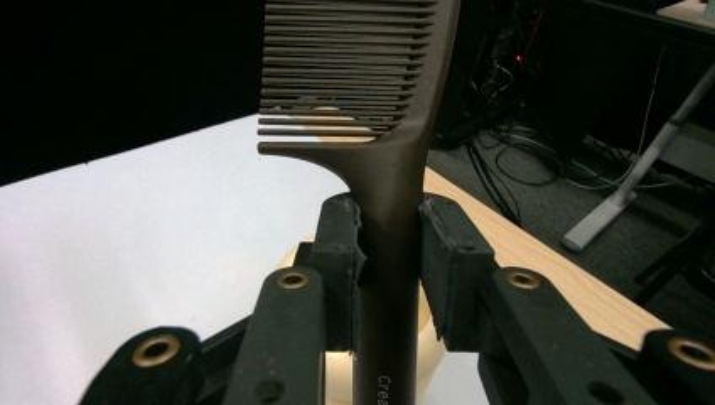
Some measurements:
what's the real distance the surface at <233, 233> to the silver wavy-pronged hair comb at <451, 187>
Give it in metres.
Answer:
I don't see any silver wavy-pronged hair comb in this image.
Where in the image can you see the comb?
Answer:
<371, 102>
